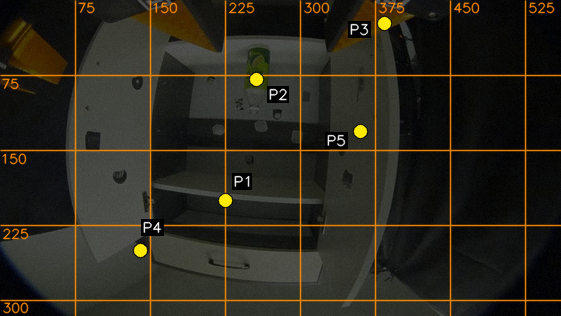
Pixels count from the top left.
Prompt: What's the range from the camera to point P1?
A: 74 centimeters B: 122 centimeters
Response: A: 74 centimeters

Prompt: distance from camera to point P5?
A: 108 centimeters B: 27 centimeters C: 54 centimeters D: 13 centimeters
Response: B: 27 centimeters

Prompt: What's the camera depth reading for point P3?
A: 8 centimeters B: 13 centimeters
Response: A: 8 centimeters

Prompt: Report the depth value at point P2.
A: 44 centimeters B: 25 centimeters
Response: A: 44 centimeters

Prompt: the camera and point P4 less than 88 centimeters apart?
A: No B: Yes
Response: A: No

